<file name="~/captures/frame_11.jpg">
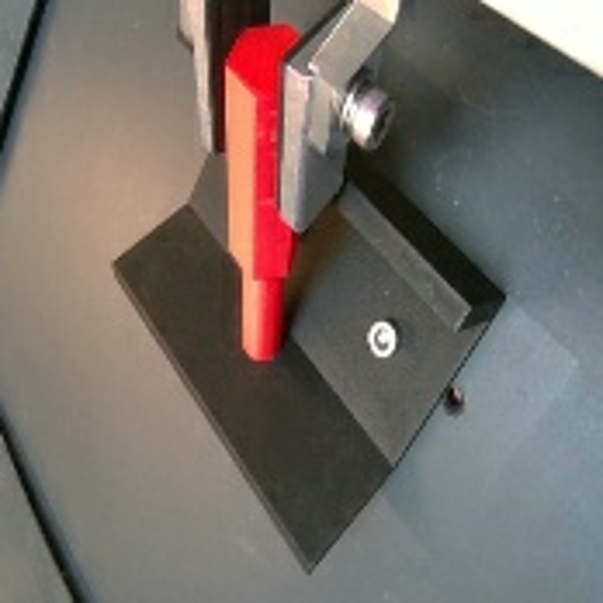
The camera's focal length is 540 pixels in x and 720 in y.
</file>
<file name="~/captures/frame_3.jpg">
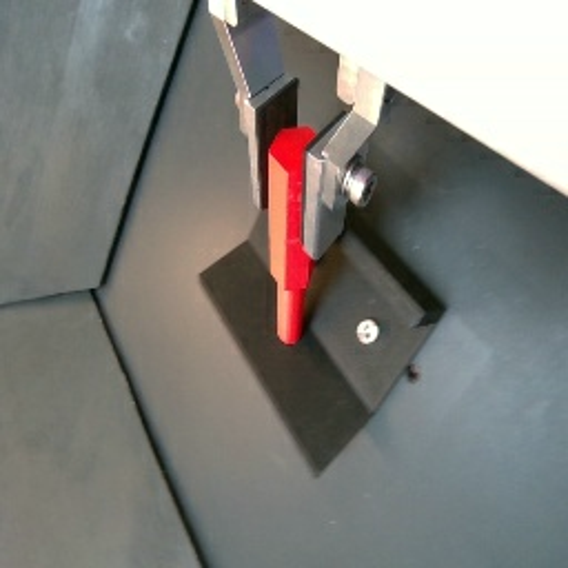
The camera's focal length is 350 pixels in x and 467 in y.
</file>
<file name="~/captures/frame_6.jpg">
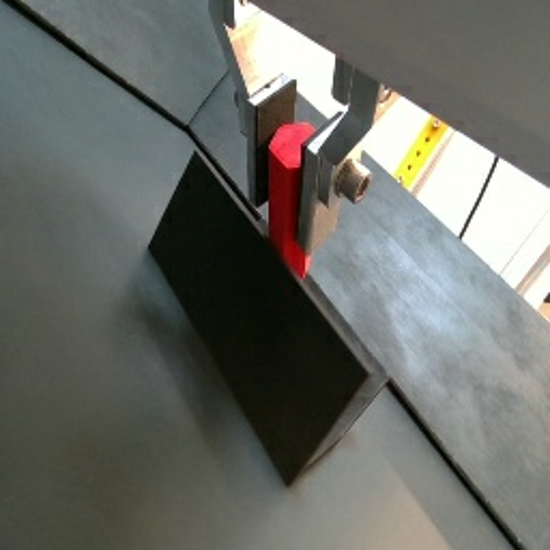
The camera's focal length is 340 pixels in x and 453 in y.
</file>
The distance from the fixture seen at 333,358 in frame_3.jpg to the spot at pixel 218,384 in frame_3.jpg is 4.2 inches.
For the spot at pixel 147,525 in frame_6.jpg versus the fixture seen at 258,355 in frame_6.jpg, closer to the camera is the spot at pixel 147,525 in frame_6.jpg.
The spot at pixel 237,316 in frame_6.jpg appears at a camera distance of 6.0 inches.
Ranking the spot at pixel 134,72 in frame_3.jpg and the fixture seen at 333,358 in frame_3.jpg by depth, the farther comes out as the spot at pixel 134,72 in frame_3.jpg.
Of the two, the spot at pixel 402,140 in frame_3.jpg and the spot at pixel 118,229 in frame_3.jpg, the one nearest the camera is the spot at pixel 402,140 in frame_3.jpg.
